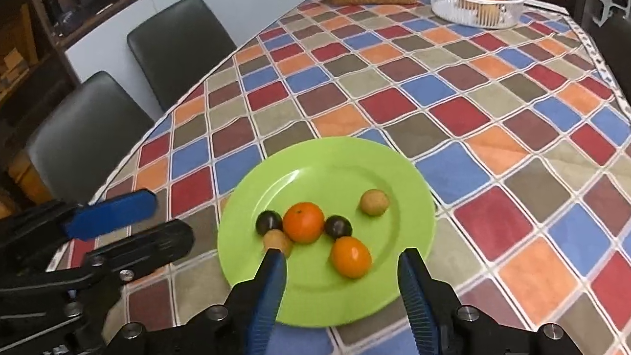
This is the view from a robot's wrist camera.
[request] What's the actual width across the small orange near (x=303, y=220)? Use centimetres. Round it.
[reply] 4
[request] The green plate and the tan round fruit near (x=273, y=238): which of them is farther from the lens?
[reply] green plate
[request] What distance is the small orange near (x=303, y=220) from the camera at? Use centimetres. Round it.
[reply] 28
